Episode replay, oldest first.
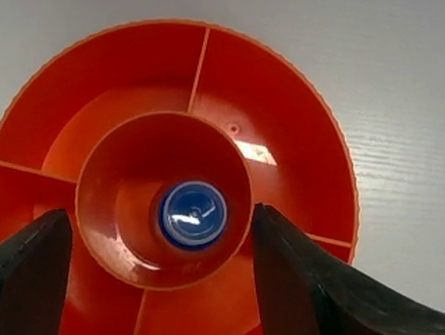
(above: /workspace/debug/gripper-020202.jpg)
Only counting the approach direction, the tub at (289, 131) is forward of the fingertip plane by 8 cm.
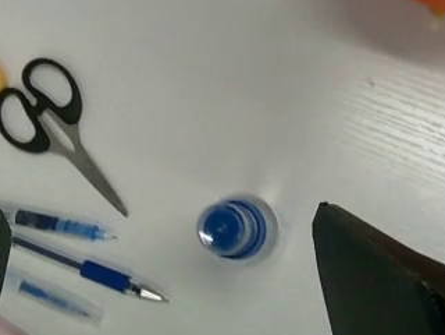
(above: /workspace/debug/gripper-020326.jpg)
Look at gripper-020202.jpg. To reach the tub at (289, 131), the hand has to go right.
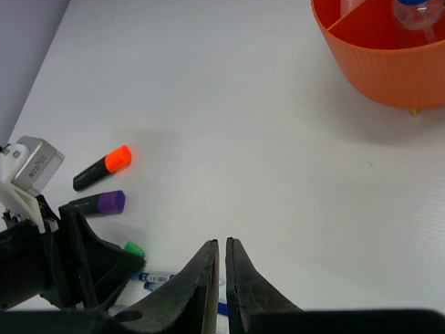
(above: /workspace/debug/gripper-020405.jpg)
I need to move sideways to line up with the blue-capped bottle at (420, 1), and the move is 11 cm to the right.
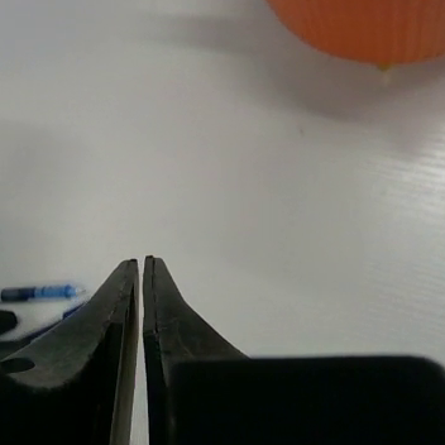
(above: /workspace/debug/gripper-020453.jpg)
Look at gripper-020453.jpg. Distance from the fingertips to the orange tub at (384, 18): 15 cm.
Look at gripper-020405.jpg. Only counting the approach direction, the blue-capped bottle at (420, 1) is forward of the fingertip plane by 14 cm.
